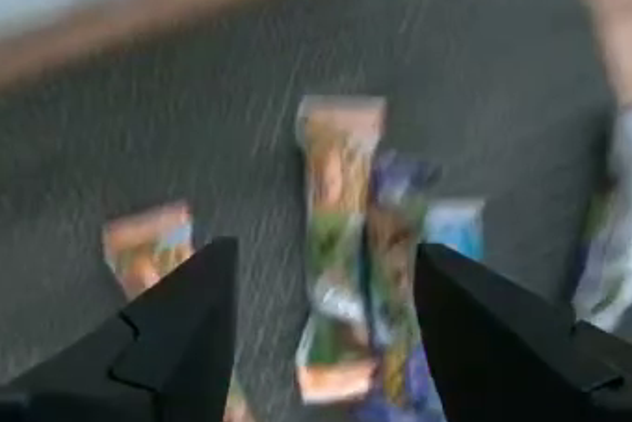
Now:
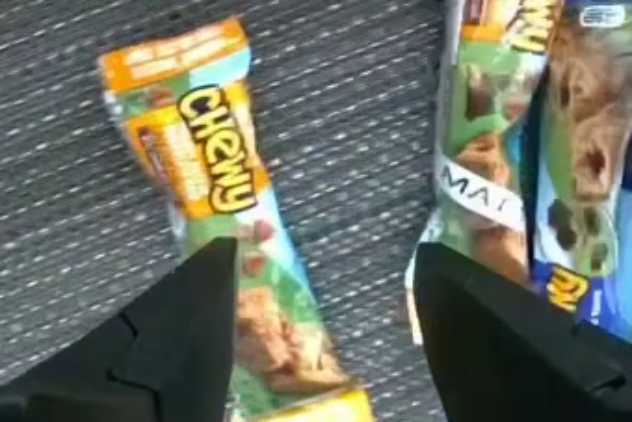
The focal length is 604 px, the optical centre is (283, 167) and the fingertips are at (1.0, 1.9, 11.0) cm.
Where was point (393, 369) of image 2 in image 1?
out of view
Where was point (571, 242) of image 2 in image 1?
[394, 328]
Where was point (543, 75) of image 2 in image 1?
[364, 225]
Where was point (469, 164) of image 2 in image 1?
[327, 281]
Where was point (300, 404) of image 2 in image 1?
out of view
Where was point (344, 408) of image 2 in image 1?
out of view
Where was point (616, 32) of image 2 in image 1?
[399, 200]
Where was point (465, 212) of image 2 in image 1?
[329, 314]
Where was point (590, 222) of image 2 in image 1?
[402, 315]
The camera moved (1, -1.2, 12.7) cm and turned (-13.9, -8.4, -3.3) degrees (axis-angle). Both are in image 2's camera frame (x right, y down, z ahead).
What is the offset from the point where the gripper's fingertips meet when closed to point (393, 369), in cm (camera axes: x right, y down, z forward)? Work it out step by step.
Same point in image 1: out of view, so can't triangulate
Depth by eye ≈ 22.4 cm
Right of the camera = (x - centre x) · depth / focal length = (393 - 283) · 22.4 / 604 = 4.1 cm
Down from the camera = (y - centre y) · depth / focal length = (369 - 167) · 22.4 / 604 = 7.5 cm
From the fingertips = (right, down, depth) - fingertips = (4.1, 7.5, 22.4) - (1.0, 1.9, 11.0) = (3.1, 5.6, 11.4) cm
Would closing now pinch that exact spot? no
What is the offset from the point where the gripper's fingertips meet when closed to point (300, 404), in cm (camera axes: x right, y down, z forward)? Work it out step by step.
Same point in image 1: out of view, so can't triangulate
Depth by eye ≈ 19.5 cm
Right of the camera = (x - centre x) · depth / focal length = (300 - 283) · 19.5 / 604 = 0.5 cm
Down from the camera = (y - centre y) · depth / focal length = (404 - 167) · 19.5 / 604 = 7.7 cm
From the fingertips = (right, down, depth) - fingertips = (0.5, 7.7, 19.5) - (1.0, 1.9, 11.0) = (-0.5, 5.8, 8.5) cm
Would closing now pinch that exact spot? no
